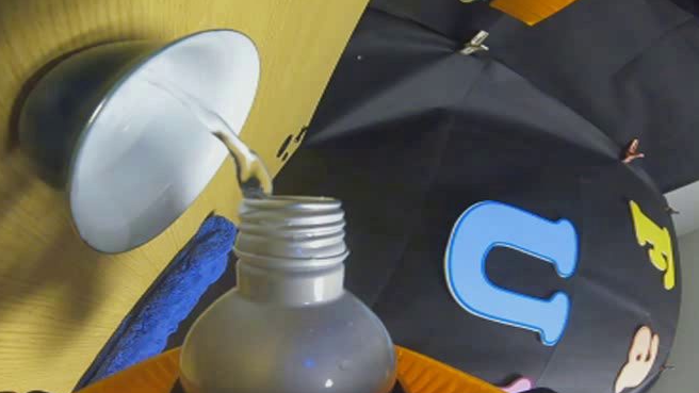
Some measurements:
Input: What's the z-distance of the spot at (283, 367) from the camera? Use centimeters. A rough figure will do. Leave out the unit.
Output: 7
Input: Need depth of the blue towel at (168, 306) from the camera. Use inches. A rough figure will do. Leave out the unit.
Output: 9
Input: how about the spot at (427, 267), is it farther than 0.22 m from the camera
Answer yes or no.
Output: yes
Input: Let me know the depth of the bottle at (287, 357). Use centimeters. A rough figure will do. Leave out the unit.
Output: 7
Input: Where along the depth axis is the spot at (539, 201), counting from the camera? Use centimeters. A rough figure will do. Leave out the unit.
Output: 60
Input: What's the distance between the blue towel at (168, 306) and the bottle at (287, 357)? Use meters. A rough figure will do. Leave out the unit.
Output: 0.23
